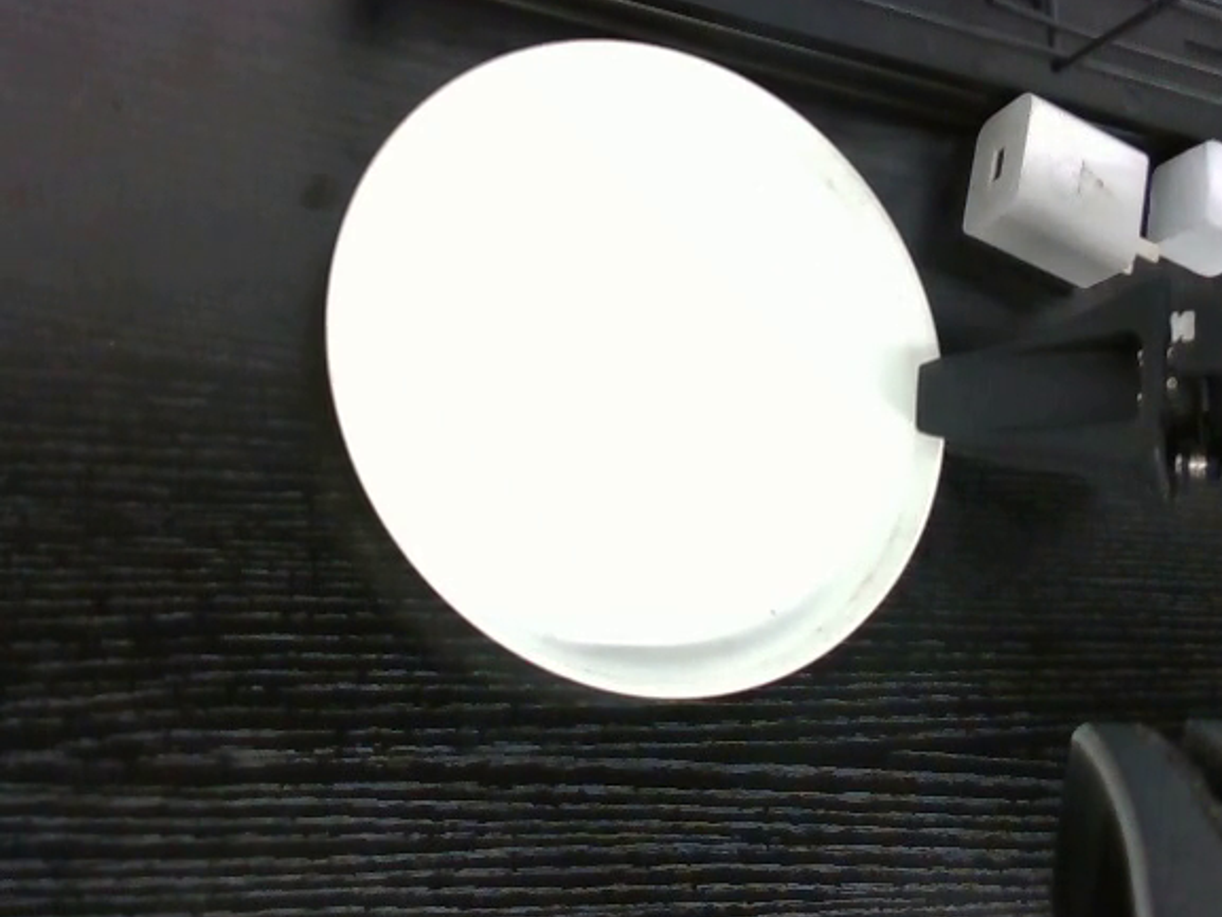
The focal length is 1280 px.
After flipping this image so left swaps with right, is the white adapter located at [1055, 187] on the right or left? Left
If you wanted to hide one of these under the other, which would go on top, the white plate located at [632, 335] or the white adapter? The white plate
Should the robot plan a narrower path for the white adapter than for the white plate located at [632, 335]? Yes
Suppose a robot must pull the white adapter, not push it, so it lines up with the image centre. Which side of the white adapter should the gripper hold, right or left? Left
